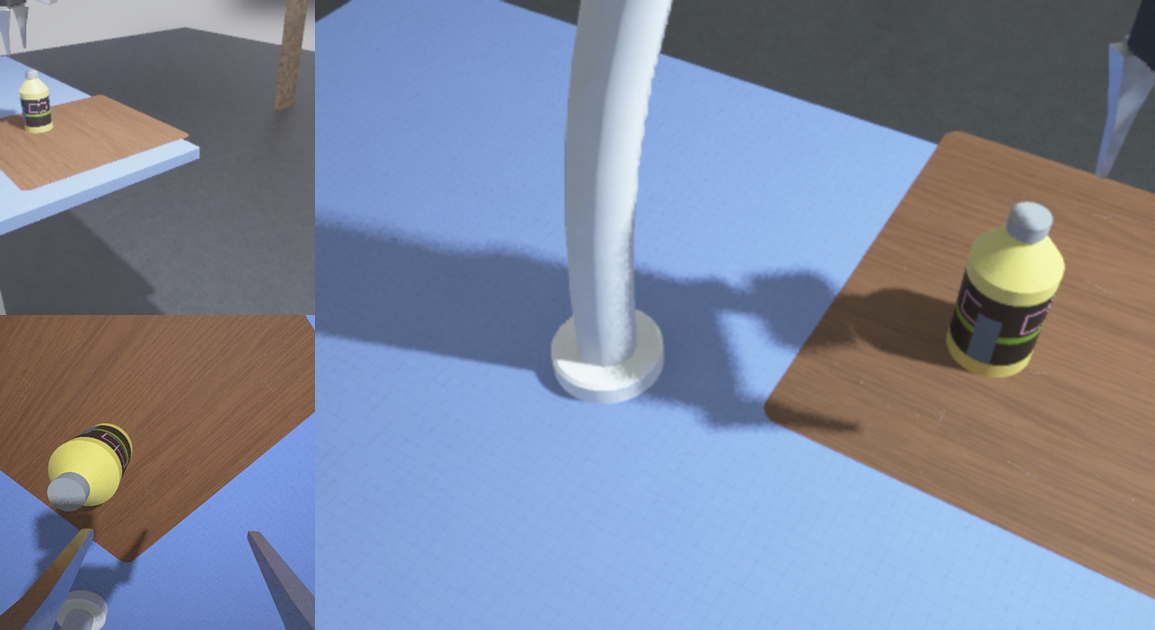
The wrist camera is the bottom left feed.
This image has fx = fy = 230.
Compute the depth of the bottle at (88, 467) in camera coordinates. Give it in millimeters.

205 millimeters

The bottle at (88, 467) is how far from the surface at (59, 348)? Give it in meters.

0.172 meters

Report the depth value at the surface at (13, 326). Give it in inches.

10.8 inches

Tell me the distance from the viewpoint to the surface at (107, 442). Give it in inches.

9.4 inches

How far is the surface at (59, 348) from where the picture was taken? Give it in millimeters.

280 millimeters

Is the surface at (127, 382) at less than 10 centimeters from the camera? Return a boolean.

false

